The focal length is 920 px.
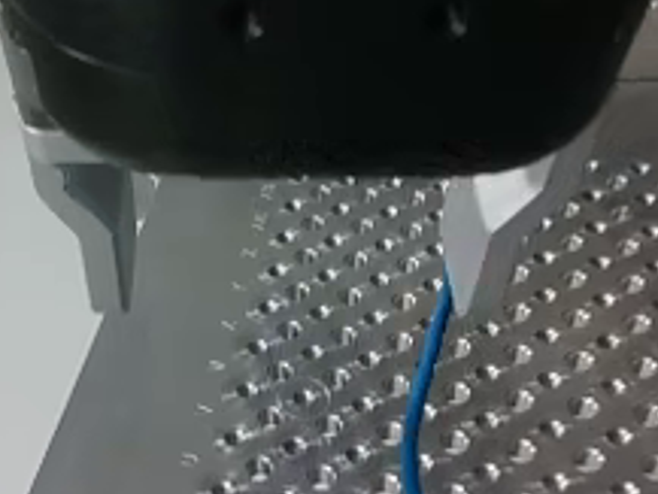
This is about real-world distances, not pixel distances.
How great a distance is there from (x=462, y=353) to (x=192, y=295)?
10.3 cm

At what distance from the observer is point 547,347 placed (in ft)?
1.101

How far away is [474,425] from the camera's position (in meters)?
0.311

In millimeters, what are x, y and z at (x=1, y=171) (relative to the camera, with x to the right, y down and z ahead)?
(-558, -130, 1523)

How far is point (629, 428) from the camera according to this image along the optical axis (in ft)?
1.019

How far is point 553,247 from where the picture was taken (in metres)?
0.372

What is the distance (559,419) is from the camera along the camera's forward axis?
1.029 feet

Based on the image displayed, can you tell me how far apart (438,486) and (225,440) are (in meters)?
0.070

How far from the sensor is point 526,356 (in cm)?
33.6

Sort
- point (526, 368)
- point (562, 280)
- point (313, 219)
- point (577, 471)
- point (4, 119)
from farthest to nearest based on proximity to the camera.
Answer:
point (4, 119), point (313, 219), point (562, 280), point (526, 368), point (577, 471)

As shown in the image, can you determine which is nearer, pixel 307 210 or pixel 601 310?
pixel 601 310

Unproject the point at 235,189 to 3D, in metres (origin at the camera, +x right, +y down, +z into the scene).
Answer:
(-0.041, -0.025, 0.400)

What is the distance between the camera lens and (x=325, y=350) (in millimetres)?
335

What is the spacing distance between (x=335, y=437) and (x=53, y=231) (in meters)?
1.207

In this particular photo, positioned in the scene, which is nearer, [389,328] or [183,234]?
[389,328]

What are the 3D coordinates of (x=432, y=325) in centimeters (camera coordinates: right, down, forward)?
(3.5, 2.7, 32.8)

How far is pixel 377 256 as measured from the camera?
36.9cm

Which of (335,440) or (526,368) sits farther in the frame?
(526,368)

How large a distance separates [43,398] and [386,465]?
101.8cm

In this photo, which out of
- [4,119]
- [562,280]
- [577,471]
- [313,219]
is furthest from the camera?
[4,119]

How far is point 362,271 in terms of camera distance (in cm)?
36.4

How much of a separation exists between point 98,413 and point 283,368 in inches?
2.65

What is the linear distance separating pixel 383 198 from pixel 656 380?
5.04 inches
